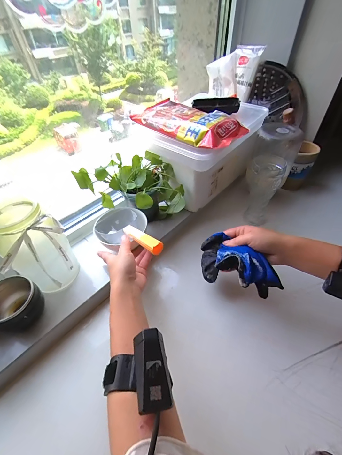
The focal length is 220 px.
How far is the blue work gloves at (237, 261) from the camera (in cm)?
39.5
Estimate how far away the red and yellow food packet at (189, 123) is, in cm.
45.8
